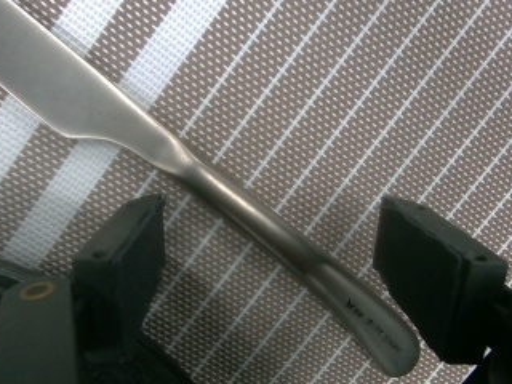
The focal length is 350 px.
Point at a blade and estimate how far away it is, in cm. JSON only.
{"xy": [74, 100], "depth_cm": 10.2}
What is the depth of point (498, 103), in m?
0.12
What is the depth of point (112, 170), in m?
0.11
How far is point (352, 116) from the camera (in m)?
0.11
